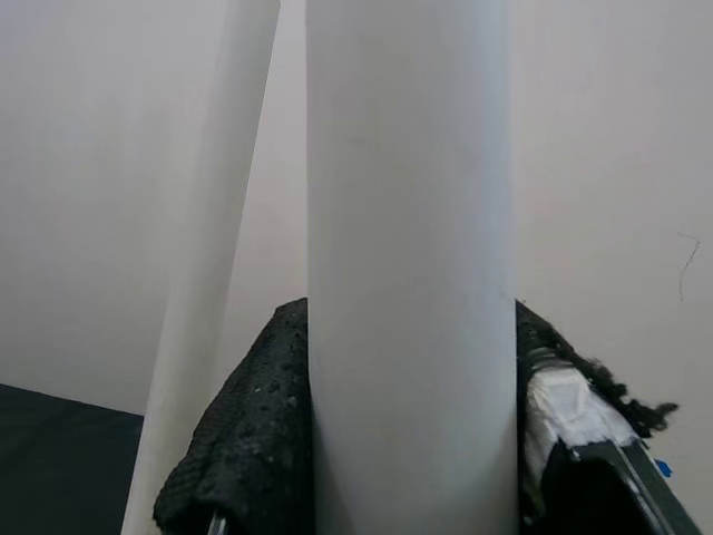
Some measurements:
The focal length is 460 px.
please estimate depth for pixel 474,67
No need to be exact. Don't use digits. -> six centimetres
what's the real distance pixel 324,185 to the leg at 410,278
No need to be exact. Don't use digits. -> two centimetres
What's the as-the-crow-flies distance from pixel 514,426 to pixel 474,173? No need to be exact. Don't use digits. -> four centimetres
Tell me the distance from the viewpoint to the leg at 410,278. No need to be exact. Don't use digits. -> six centimetres
